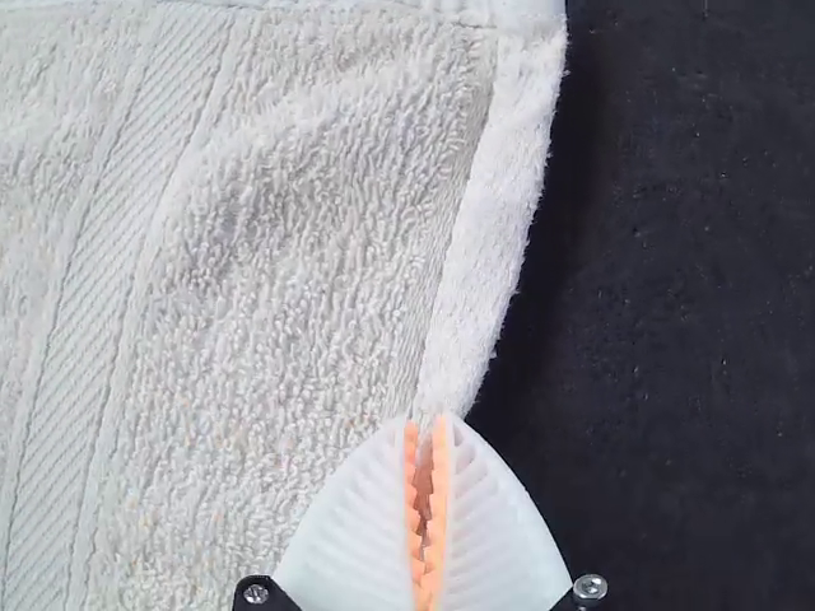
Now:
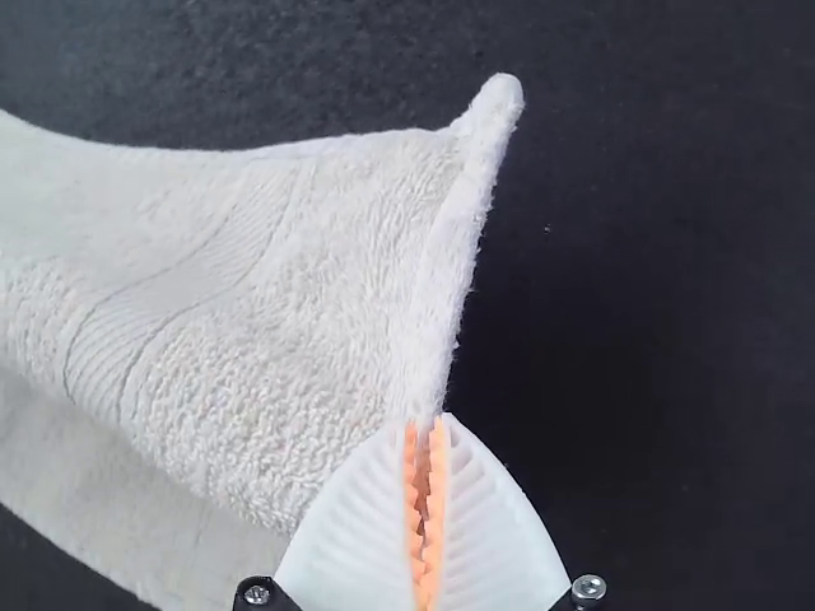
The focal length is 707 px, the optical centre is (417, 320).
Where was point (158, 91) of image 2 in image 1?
out of view
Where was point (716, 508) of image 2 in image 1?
out of view
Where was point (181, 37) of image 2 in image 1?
out of view
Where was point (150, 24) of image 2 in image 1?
out of view
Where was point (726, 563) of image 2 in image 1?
out of view
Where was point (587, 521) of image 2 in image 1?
out of view
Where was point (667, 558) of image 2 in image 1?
out of view
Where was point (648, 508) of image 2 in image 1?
out of view
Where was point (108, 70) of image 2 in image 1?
out of view
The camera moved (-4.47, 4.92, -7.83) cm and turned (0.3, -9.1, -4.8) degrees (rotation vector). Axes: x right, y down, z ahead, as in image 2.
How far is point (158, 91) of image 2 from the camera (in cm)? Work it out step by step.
Match in image 1: out of view, so can't triangulate
Depth by eye ≈ 24.9 cm
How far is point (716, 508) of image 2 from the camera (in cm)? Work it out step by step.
Match in image 1: out of view, so can't triangulate
Depth by eye ≈ 17.6 cm
